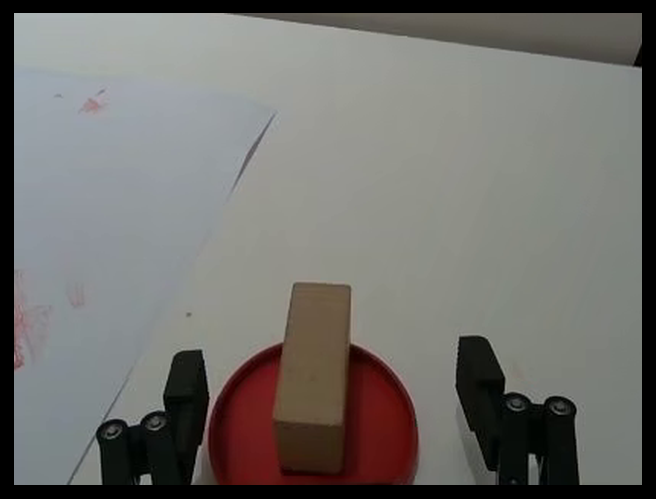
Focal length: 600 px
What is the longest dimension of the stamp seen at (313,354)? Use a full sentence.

Lengthwise, the stamp seen at (313,354) comes in at around 0.053 m.

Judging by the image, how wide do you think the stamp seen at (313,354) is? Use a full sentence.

The width across the stamp seen at (313,354) works out to 0.018 m.

